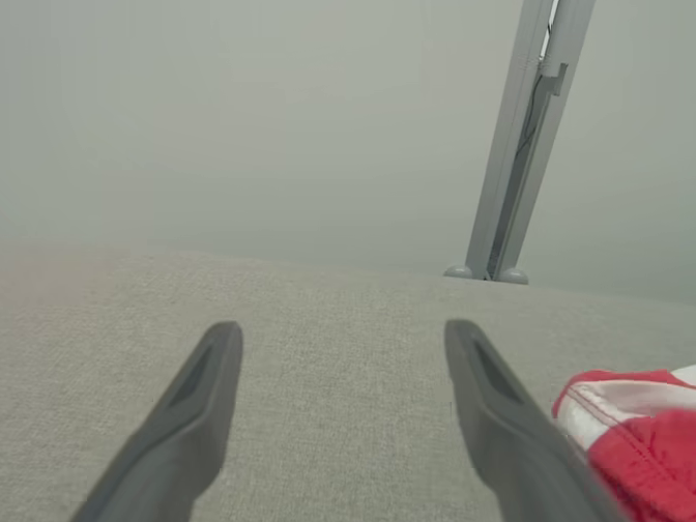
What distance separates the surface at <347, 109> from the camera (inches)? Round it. approximately 25 in
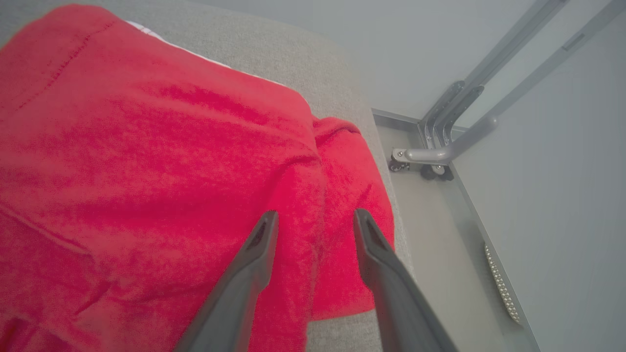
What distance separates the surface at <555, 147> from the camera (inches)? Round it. approximately 18 in
